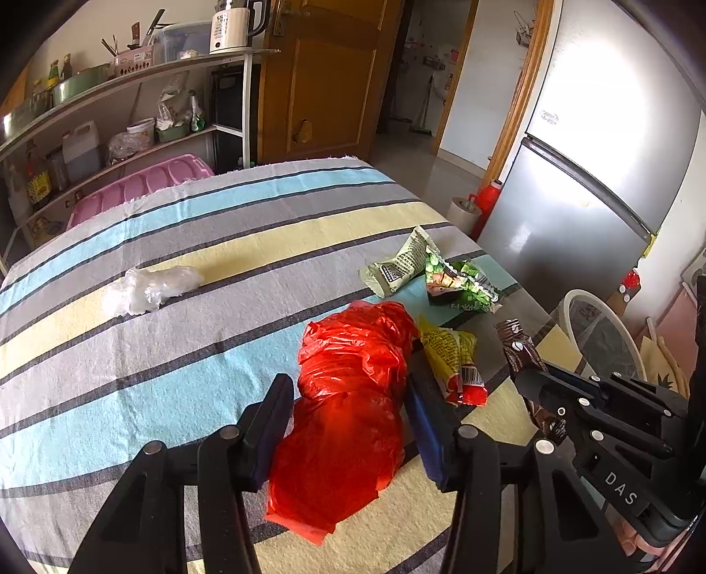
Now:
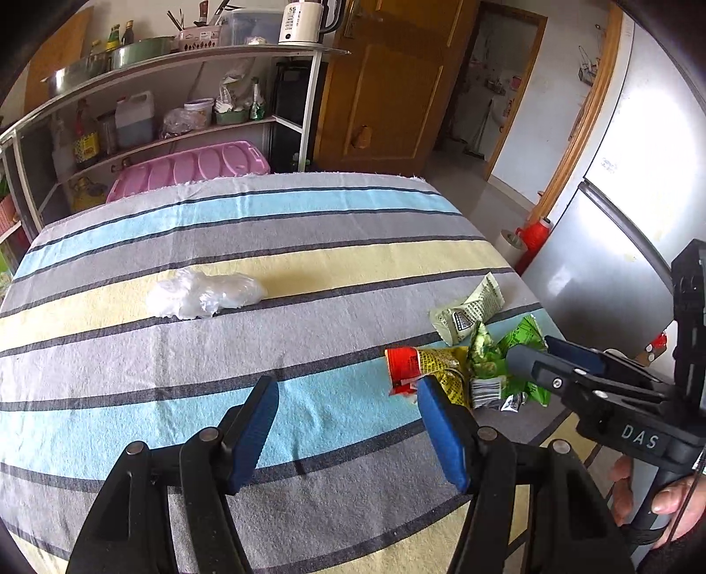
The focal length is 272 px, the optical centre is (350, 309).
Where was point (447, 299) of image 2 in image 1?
[378, 257]
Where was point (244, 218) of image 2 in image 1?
[184, 220]
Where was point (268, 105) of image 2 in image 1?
[207, 115]
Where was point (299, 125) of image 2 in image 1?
[239, 129]
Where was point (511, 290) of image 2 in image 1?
[448, 241]
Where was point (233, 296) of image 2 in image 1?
[173, 285]
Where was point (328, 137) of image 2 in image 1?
[269, 137]
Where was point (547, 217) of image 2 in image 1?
[498, 178]
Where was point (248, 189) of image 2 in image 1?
[186, 194]
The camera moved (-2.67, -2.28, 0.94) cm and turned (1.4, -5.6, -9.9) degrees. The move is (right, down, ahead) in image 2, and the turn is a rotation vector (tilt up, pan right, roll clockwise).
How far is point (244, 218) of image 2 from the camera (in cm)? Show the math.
In image 1: (184, 220)
Lens distortion: too large to triangulate
Estimated depth ≈ 22.9 cm
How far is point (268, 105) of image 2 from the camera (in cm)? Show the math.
In image 1: (207, 115)
Lens distortion: too large to triangulate
Estimated depth ≈ 91.0 cm
